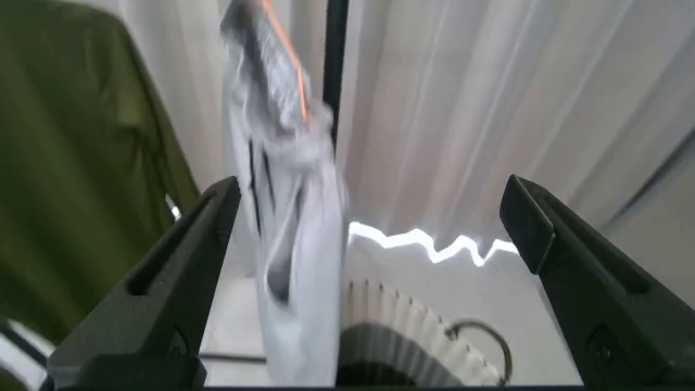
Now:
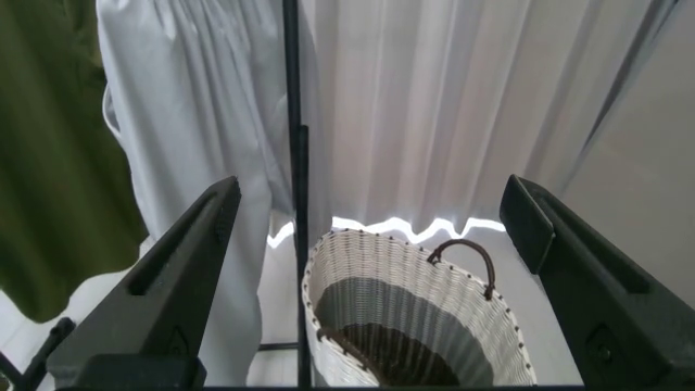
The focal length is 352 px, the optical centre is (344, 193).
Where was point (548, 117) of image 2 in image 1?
[603, 156]
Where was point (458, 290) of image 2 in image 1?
[471, 364]
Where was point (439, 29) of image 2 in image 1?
[498, 56]
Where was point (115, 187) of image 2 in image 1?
[139, 229]
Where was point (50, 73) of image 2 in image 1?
[74, 136]
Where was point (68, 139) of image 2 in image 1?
[93, 195]
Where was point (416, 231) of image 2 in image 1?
[437, 248]
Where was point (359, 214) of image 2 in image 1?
[383, 224]
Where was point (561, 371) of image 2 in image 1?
out of view
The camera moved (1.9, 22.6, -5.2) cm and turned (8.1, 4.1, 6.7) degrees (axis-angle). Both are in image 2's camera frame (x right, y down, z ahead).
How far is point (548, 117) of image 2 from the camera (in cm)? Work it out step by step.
In image 1: (603, 156)
Lens distortion: small
Corrected for the turn = (603, 156) rotated by (-8.1, -4.1, -6.7) degrees = (561, 180)
Parallax in y = 180 - 117 = 63 px
Pixels from centre = 180 - 193 = -13 px
Depth = (focal length * move down - pixels from centre * move ahead) / parallax = (352 * 22.6 - (-13) * (-5.2)) / 63 = (7955.2 - 67.6) / 63 = 7887.6 / 63 = 125.2 cm
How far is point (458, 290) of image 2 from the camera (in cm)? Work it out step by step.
In image 1: (471, 364)
Lens distortion: small
Corrected for the turn = (471, 364) rotated by (-8.1, -4.1, -6.7) degrees = (475, 409)
Parallax in y = 409 - 290 = 119 px
Pixels from centre = 409 - 193 = 216 px
Depth = (focal length * move down - pixels from centre * move ahead) / parallax = (352 * 22.6 - 216 * (-5.2)) / 119 = (7955.2 - (-1123.2)) / 119 = 9078.4 / 119 = 76.3 cm
